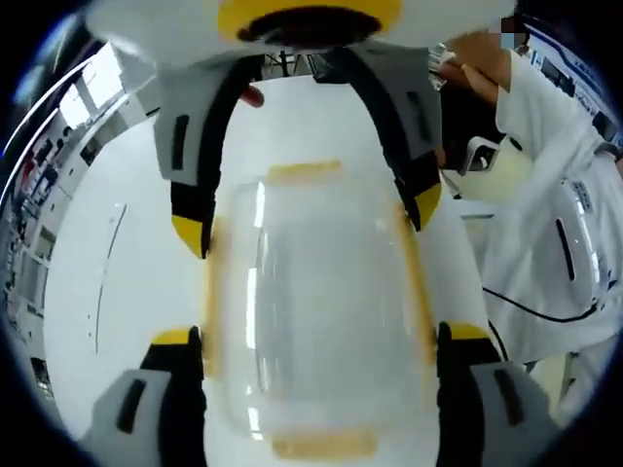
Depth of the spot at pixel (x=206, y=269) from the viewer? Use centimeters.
20.7 centimeters
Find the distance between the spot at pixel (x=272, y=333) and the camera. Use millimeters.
173 millimeters
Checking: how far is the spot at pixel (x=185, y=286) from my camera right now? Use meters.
0.197 meters
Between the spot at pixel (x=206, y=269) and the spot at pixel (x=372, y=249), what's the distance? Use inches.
7.3 inches
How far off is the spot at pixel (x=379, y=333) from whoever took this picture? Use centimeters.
16.9 centimeters
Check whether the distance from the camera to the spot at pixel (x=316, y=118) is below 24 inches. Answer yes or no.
Yes
